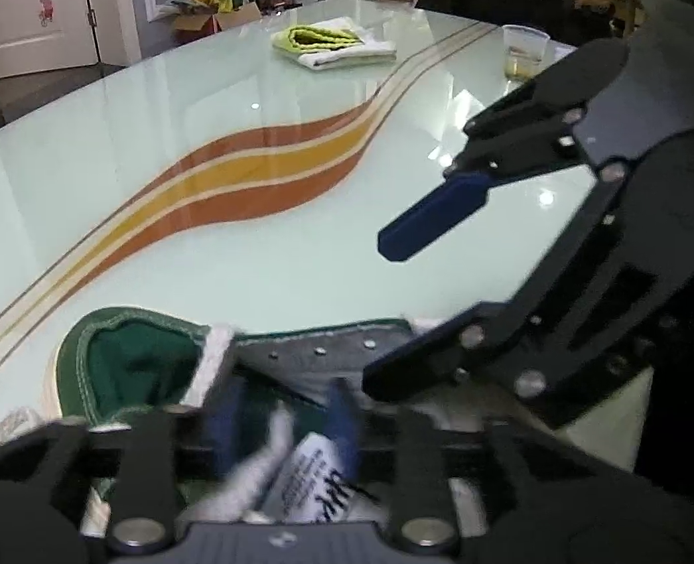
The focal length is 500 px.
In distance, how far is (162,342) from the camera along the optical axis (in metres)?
0.201

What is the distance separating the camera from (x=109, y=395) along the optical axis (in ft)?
0.597

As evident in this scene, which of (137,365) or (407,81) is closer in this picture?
(137,365)

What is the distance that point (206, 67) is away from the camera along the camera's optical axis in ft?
1.982

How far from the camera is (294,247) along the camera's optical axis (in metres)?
0.322

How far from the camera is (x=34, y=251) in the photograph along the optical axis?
308 millimetres

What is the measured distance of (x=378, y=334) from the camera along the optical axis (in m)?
0.167

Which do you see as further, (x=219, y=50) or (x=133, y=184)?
(x=219, y=50)

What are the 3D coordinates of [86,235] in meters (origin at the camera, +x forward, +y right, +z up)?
(0.324, -0.189, 0.034)

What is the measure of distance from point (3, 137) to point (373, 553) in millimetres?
604

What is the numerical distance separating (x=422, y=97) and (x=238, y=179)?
26.3 centimetres

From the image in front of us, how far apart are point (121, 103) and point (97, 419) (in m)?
0.461

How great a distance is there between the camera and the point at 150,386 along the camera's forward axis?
191mm

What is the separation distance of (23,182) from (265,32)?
1.678 ft

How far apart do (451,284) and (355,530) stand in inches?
9.97

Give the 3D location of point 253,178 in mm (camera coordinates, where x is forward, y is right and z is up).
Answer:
(386, -74, 83)

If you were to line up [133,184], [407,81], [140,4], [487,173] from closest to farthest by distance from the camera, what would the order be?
[487,173]
[133,184]
[407,81]
[140,4]

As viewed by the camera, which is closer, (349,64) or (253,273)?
(253,273)

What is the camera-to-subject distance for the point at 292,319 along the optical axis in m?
0.276

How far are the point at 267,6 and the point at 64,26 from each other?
114.5cm

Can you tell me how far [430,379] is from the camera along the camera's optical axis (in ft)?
0.502

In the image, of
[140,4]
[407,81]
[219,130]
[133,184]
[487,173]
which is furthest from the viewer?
[140,4]

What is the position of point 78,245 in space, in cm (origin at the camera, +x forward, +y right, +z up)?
(31.5, -19.1, 2.6)
